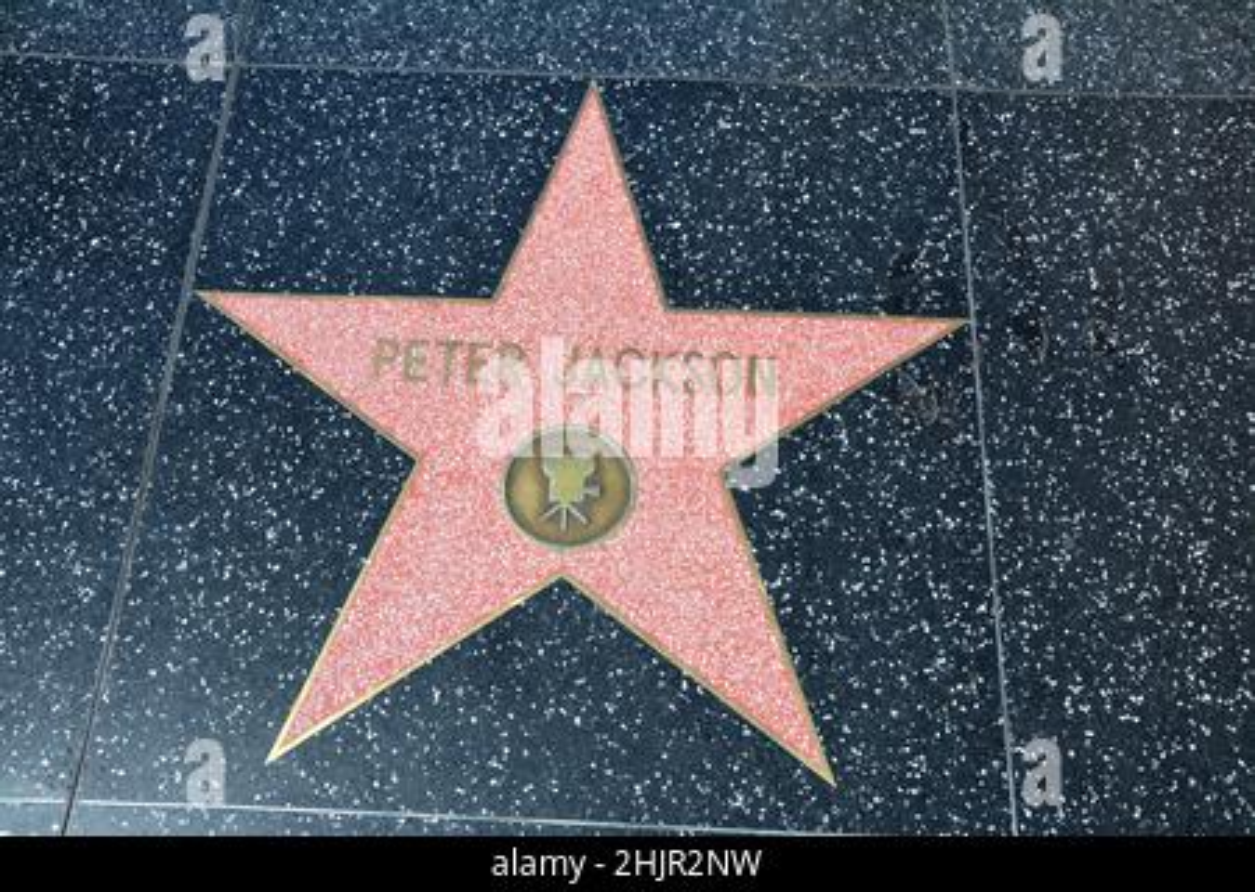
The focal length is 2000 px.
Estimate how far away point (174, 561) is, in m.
2.25
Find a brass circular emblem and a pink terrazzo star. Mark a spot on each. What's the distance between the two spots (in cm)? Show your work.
Brass circular emblem: at (570, 486), depth ≈ 226.1 cm
Pink terrazzo star: at (461, 480), depth ≈ 226.5 cm
Offset across the image ≈ 12.3 cm
Depth offset = 226.5 − 226.1 = 0.4 cm
Total distance = √(offset across the image² + depth offset²) = √(12.3² + 0.4²) = 12.3 cm
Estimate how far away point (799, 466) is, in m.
2.29
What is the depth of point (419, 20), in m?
2.57
